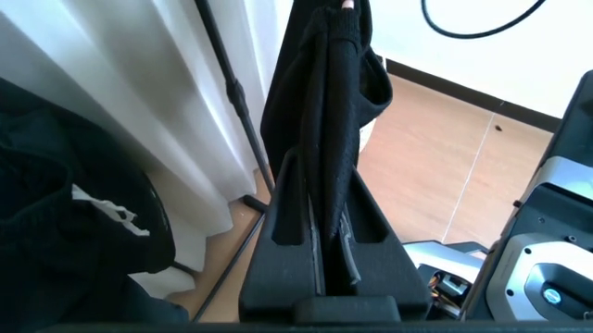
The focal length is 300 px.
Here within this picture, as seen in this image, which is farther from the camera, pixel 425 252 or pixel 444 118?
pixel 444 118

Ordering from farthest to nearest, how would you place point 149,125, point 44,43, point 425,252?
point 425,252 > point 149,125 > point 44,43

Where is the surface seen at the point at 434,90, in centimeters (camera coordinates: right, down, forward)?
(71.6, -38.9, 154.5)

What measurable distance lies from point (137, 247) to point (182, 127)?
1.371 ft

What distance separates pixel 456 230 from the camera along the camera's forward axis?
47.84 inches

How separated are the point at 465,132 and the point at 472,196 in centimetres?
32.8

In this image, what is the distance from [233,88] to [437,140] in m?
1.160

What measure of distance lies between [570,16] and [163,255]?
1428mm

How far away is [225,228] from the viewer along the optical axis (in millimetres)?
1265

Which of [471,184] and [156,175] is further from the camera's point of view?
[471,184]

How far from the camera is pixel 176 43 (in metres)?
0.629

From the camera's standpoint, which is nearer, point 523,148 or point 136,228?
point 136,228

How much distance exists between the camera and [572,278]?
364 mm

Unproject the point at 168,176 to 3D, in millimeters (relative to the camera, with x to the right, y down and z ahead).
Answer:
(-326, 26, 791)

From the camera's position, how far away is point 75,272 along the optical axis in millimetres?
328

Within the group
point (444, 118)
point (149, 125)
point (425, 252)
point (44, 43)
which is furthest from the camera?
point (444, 118)

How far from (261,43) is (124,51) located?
39.0 centimetres

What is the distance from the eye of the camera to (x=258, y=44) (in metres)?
0.856

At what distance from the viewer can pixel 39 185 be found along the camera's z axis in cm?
35.6

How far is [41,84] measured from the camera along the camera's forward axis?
46.0cm

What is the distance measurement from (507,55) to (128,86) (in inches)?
54.00

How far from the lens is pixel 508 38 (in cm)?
116.6

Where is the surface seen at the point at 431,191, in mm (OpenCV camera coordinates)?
(594, 111, 1310)
